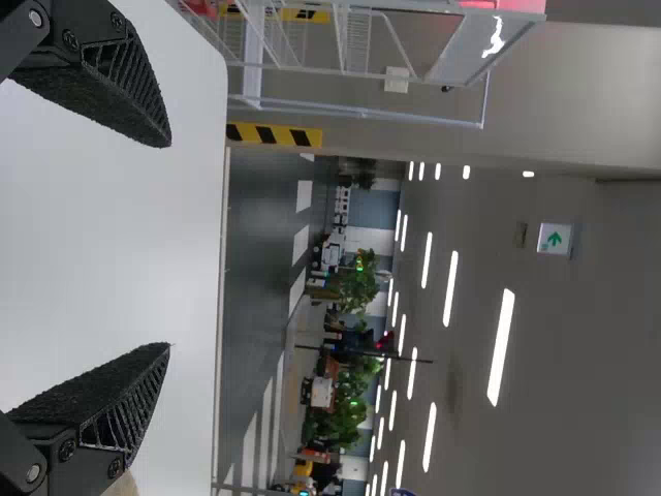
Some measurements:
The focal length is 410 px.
How much distance lies between the spot at pixel column 182, row 91 and the spot at pixel column 533, row 85, point to point?
A) 3.3 meters
B) 1.3 meters
C) 2.1 meters
C
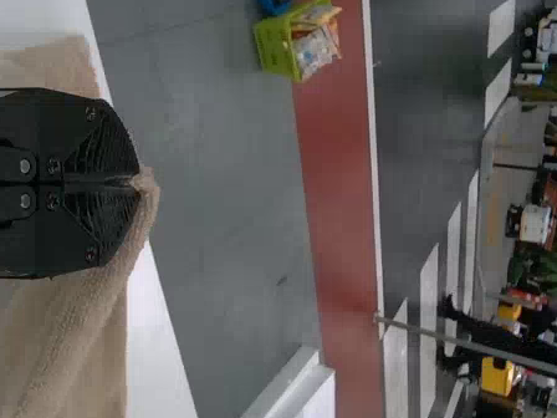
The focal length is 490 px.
How much distance lies between the spot at pixel column 465, row 286 and the spot at pixel column 313, row 159, point to point?
A) 2.5 meters
B) 4.8 meters
C) 1.3 meters
B
